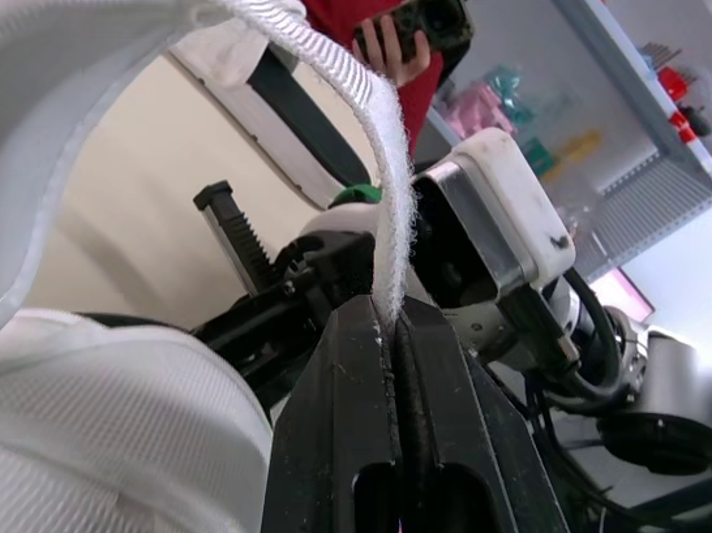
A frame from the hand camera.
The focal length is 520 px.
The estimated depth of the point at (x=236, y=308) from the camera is 158 mm.
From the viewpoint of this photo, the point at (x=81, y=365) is 99 mm away.
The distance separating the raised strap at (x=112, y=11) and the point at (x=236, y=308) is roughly 100 mm.
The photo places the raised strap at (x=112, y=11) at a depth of 71 mm.
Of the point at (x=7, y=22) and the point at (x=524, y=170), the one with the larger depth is the point at (x=524, y=170).
